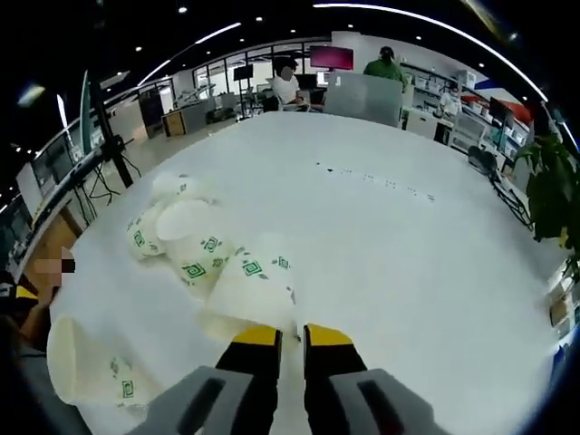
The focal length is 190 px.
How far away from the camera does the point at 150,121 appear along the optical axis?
397.7 cm

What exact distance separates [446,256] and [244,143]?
1.755 feet

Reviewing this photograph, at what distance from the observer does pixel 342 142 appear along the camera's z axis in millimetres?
465

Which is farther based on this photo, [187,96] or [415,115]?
[187,96]

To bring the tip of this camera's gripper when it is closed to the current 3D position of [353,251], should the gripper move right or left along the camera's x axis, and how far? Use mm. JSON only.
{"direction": "right", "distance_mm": 59}

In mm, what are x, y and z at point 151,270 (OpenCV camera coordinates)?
(-179, 49, 193)

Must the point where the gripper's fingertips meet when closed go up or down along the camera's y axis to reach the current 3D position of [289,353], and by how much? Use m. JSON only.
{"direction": "down", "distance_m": 0.044}

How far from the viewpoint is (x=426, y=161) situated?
40.7 centimetres

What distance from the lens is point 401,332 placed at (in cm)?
13.6

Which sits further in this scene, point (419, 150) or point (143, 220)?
point (419, 150)

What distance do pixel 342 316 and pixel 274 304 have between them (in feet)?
0.257

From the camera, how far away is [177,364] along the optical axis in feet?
0.388

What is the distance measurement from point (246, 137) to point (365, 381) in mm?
624

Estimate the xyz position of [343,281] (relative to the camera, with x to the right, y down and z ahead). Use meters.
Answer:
(0.052, 0.049, 0.181)

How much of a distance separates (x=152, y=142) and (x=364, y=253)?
20.244 ft

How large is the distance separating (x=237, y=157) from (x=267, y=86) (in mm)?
4474

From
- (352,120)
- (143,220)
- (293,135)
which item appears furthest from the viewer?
(352,120)

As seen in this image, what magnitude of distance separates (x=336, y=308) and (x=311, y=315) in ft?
0.080

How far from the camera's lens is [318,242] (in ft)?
0.717

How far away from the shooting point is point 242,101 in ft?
12.070

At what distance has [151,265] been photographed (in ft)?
0.650

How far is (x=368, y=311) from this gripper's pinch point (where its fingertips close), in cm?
6.8

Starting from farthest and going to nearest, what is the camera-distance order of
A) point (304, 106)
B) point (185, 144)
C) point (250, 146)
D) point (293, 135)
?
point (185, 144) → point (304, 106) → point (293, 135) → point (250, 146)

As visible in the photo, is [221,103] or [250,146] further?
[221,103]

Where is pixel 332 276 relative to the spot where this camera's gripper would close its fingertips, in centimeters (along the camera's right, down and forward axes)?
(3.0, -1.1, 5.8)

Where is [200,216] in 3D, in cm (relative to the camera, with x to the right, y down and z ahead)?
(-7.1, -1.3, 13.8)

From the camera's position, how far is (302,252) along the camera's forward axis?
0.209 metres
